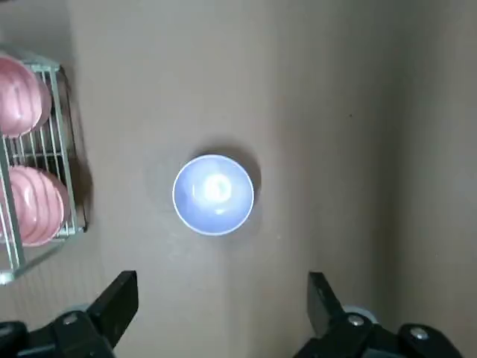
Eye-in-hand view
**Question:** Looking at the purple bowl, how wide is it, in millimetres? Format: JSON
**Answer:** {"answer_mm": 139}

